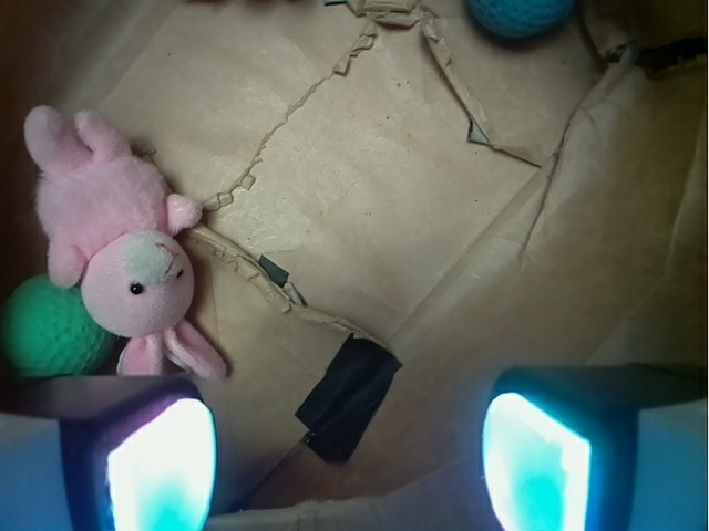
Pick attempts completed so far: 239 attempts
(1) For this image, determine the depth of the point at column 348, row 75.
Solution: 14 centimetres.
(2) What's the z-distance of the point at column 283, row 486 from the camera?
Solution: 16 centimetres from the camera.
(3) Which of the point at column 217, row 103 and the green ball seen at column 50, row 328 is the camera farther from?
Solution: the point at column 217, row 103
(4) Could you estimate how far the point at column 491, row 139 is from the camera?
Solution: 14 centimetres or so.
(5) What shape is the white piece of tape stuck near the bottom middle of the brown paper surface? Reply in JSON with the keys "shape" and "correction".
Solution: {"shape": "roughly rectangular", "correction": "The piece of tape is black, not white."}
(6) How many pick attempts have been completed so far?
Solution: So far, 239 pick attempts have been completed.
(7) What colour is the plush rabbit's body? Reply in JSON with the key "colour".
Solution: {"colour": "pink"}
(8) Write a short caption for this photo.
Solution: A soft toy and textured balls lie on creased brown paper in front of a gripper with glowing fingertips.
